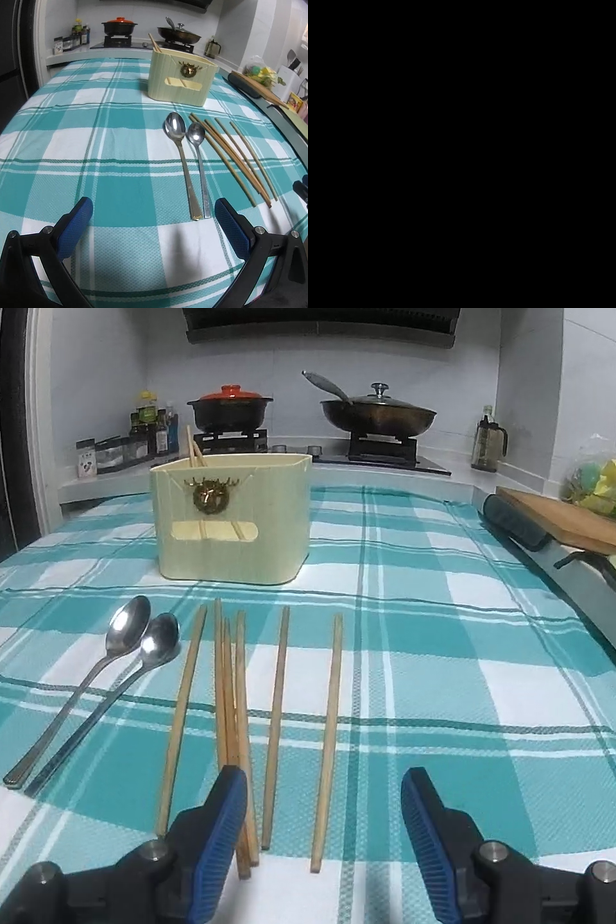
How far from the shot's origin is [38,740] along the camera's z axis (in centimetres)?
20.4

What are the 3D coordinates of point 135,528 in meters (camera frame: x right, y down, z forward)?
(-0.289, -0.153, 0.610)

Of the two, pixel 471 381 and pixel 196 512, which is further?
pixel 471 381

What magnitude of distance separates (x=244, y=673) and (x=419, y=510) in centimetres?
58.0

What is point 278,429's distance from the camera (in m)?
1.30

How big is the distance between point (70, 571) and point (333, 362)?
3.774 ft

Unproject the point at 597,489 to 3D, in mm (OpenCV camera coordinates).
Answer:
(612, -301, 650)

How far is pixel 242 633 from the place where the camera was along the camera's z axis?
0.32 m

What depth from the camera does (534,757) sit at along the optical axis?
201 millimetres

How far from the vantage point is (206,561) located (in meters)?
0.41

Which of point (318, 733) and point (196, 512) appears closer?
point (318, 733)

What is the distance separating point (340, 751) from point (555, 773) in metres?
0.13

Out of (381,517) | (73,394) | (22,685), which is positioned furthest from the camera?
(73,394)

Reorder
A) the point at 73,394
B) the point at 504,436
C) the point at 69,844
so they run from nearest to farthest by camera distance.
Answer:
the point at 69,844
the point at 73,394
the point at 504,436

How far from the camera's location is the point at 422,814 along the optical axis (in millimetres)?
83

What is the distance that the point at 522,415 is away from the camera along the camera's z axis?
3.103ft

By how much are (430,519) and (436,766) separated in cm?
55.7

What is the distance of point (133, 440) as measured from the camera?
1045 millimetres

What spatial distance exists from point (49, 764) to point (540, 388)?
1.23 meters

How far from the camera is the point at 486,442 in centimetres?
110.8

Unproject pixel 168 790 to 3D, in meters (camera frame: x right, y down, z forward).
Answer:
(-0.074, 0.088, 0.182)

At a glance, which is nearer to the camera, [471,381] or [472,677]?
[472,677]

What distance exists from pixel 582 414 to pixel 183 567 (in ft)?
3.22
